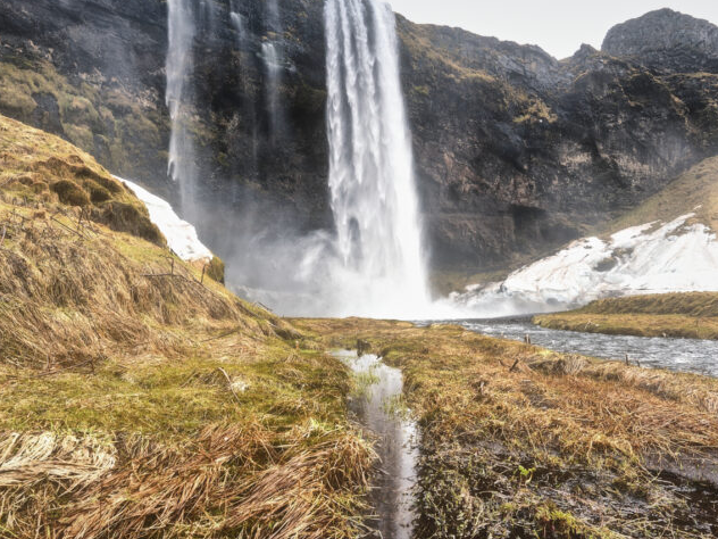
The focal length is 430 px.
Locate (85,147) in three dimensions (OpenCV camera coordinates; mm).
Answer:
(-19595, -8843, 32820)

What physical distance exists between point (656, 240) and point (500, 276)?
60.2 feet

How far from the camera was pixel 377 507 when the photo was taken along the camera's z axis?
3767mm

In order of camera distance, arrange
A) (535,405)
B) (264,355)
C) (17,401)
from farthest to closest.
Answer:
1. (264,355)
2. (535,405)
3. (17,401)

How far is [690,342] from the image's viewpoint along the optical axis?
18874mm

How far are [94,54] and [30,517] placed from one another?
44622mm

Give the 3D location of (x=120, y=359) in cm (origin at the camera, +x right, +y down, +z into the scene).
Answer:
(-337, 131, 638)

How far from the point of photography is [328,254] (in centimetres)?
5217

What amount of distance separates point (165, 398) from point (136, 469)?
5.65 ft

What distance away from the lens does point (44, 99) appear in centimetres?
3206

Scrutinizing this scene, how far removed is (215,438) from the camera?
4053mm

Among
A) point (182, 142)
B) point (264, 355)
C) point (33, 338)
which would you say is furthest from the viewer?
point (182, 142)

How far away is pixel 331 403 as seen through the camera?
6.50 metres

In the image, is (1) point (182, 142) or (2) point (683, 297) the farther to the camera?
(1) point (182, 142)

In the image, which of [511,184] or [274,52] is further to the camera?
[511,184]

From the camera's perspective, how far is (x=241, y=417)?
4.76 meters

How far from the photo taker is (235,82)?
144 ft

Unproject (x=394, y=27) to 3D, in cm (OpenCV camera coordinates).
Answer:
(508, -3103, 5542)

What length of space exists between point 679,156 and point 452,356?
78243 millimetres

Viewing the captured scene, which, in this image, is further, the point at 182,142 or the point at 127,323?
the point at 182,142

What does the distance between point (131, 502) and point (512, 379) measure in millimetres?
7233

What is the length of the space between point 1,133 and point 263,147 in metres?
36.3

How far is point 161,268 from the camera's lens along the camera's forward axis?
10.4 meters
